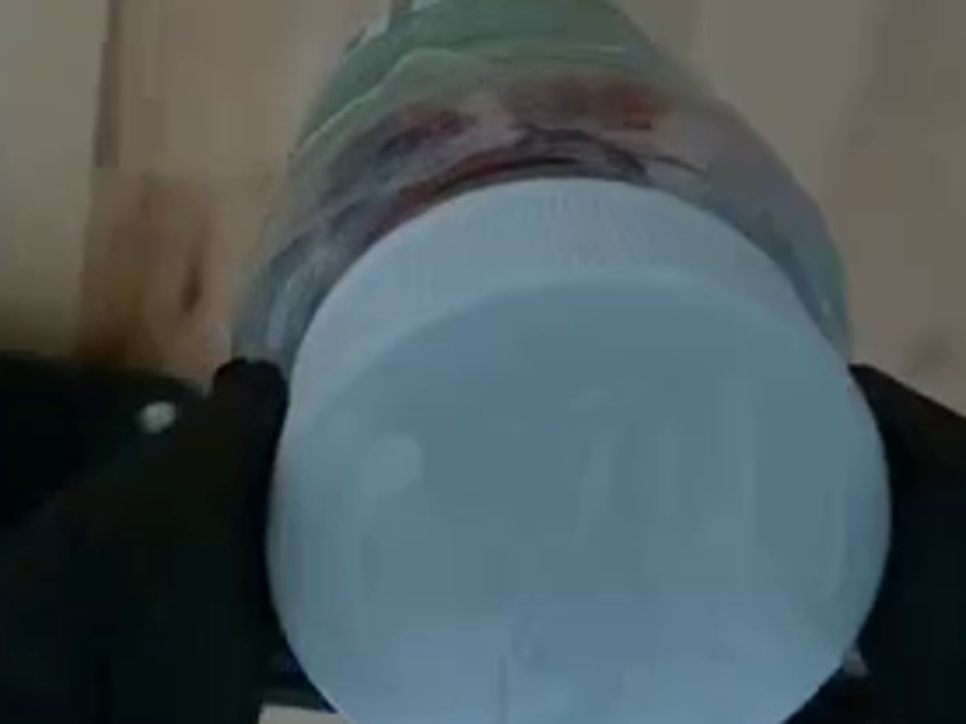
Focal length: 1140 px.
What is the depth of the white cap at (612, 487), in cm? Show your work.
Physical span: about 4.7 cm
Edge pixels: (274, 487), (883, 487)
Span in the image = 883 - 274 = 609 px
Distance = focal length * physical span / span in the image = 1140 * 4.7 / 609 = 8.8 cm
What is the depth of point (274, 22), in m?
0.279
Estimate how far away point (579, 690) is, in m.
0.094
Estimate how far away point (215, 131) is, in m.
0.287
